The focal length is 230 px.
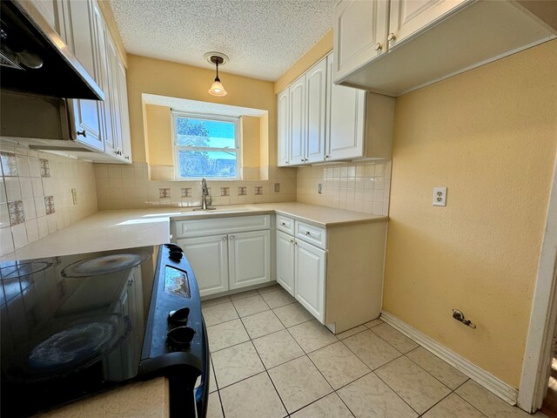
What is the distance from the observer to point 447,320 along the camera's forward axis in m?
1.51

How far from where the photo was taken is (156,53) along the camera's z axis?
2.19 metres

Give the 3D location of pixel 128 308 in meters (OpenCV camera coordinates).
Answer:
(-0.37, 0.25, 0.58)

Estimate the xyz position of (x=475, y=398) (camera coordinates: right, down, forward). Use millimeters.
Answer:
(1055, 1013, 1254)

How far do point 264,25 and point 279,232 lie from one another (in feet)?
5.68

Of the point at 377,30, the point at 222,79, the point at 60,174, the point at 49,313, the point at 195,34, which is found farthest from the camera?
the point at 222,79

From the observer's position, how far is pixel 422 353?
157 cm

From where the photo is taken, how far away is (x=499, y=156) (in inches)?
48.0

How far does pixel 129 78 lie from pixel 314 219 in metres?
2.17

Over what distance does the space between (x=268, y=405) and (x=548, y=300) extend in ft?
4.77

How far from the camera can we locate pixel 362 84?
1531 mm

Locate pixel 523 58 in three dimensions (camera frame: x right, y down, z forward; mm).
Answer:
(1164, -713, 1113)

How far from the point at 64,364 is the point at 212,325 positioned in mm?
1655

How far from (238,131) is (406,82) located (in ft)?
6.62

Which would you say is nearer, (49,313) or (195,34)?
(49,313)

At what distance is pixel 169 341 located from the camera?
0.46 metres

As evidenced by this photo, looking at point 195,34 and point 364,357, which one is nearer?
point 364,357

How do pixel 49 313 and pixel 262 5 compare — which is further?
pixel 262 5

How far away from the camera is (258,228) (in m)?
2.33

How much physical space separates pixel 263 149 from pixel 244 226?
4.00ft

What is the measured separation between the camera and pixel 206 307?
215 centimetres

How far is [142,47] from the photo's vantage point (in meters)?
2.09

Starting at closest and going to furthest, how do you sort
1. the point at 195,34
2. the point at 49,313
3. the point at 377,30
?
the point at 49,313 → the point at 377,30 → the point at 195,34
